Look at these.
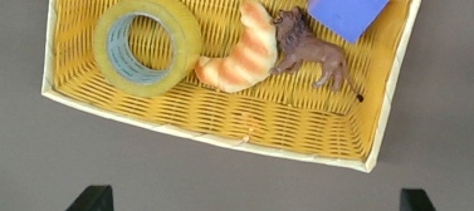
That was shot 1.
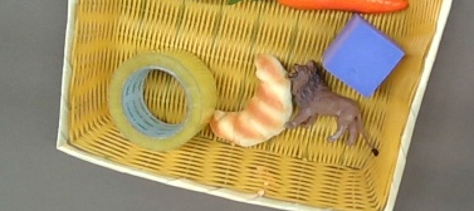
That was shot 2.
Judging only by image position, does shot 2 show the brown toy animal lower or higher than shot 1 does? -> lower
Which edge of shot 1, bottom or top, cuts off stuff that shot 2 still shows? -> top
